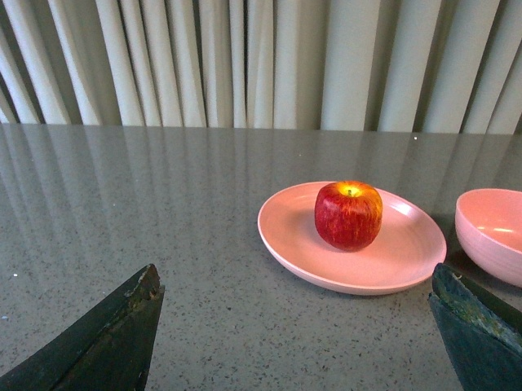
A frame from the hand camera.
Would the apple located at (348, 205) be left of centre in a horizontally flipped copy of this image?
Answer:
yes
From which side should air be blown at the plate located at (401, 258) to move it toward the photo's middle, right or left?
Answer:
right
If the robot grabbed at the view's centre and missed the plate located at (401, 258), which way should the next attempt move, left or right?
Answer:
right
